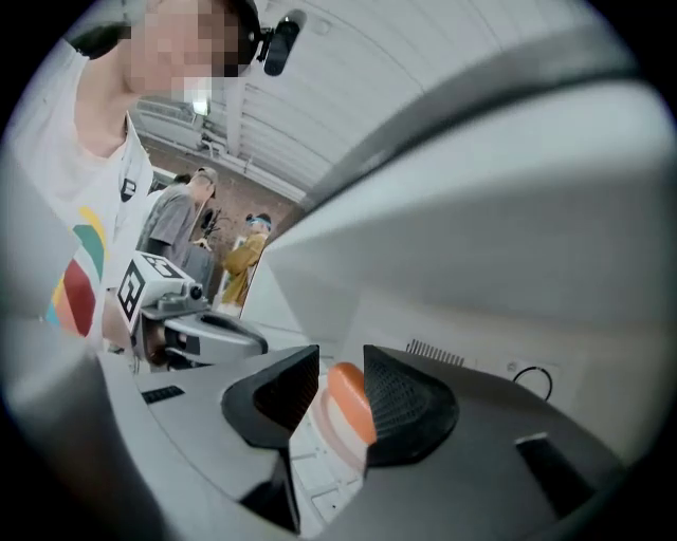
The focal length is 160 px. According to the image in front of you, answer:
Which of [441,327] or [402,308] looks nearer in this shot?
[441,327]

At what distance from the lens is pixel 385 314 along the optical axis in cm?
24.6

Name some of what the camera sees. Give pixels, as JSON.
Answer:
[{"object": "white wire shelf", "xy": [316, 464]}]

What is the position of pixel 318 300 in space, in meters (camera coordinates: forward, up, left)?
(0.270, -0.057, 0.037)

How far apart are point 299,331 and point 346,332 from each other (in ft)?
0.30

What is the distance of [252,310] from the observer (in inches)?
8.55

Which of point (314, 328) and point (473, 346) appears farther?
point (314, 328)

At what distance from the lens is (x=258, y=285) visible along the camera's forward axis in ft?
0.71

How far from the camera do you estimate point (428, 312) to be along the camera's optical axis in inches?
7.42

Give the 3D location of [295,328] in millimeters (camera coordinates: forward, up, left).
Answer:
(260, -104, 77)

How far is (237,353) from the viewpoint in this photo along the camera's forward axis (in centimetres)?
12.1

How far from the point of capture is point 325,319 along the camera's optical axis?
0.923 feet

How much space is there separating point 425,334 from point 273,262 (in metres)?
0.23

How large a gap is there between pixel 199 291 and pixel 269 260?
107mm

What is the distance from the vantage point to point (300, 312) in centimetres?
26.0

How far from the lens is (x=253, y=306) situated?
0.713ft

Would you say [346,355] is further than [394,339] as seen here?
Yes

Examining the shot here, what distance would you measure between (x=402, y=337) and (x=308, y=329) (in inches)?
6.25
